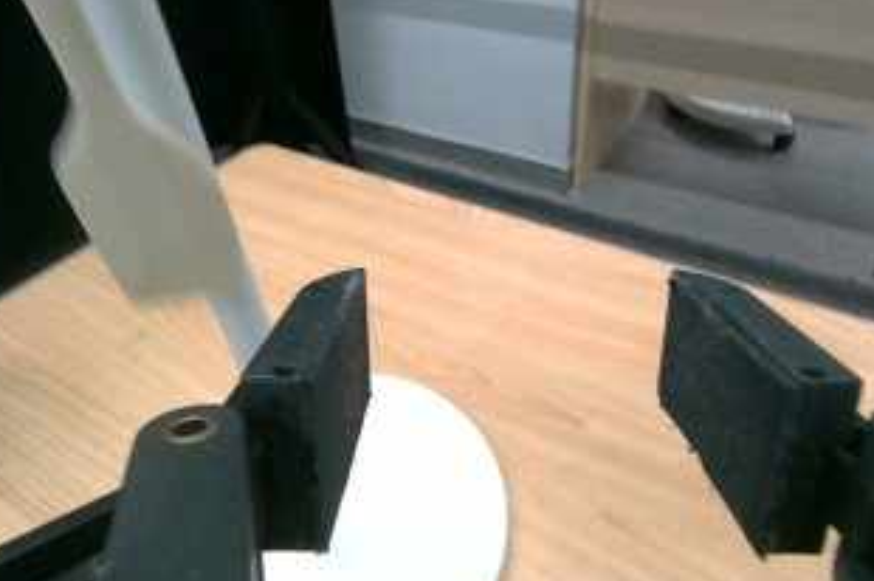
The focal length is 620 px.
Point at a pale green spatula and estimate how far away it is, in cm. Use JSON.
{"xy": [133, 170], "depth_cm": 16.4}
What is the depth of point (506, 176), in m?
1.776
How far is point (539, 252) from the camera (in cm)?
54.0
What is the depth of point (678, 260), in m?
1.489
